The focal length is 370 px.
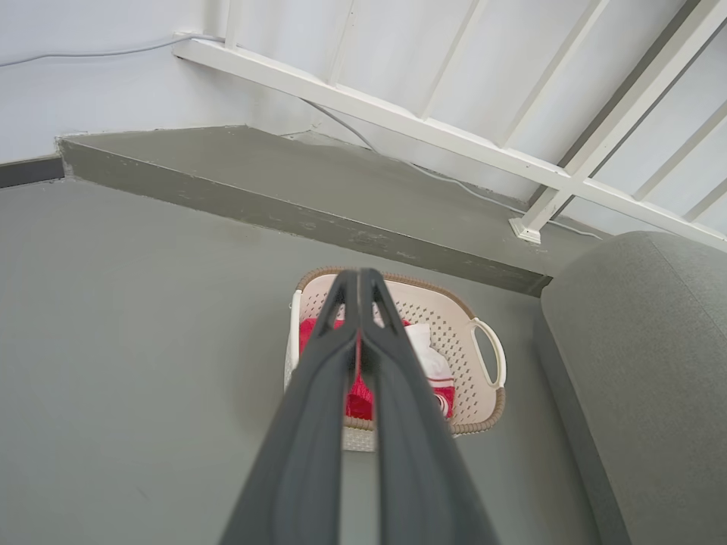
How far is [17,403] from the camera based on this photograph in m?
0.407

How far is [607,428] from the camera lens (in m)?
0.548

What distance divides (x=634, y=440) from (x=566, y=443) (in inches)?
7.22

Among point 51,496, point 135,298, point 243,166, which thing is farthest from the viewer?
point 243,166

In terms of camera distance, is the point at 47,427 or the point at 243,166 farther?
the point at 243,166

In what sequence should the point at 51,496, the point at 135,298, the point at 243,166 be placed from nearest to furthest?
the point at 51,496 → the point at 135,298 → the point at 243,166

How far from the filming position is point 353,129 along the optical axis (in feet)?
3.245

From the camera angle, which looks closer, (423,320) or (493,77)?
(423,320)

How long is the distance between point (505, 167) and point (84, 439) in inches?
35.24

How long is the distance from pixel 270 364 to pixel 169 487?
20.3 centimetres

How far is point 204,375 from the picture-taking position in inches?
20.37

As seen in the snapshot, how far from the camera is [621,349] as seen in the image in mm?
563

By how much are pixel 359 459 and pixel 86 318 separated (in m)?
0.435

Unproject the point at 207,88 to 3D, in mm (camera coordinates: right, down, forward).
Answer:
(-323, -382, 729)

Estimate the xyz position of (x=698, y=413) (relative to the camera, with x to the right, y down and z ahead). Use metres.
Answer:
(0.403, 0.170, 0.448)

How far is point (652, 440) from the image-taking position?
0.485 meters

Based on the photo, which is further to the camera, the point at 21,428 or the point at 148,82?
the point at 148,82

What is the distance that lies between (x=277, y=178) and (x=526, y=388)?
65.1 centimetres

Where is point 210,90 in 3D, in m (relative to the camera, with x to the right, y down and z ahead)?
(-0.320, -0.382, 0.739)

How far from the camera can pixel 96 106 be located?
1.984 feet

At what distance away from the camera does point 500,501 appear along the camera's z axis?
21.84 inches

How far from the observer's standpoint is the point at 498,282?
911mm

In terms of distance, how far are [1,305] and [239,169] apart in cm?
44.6
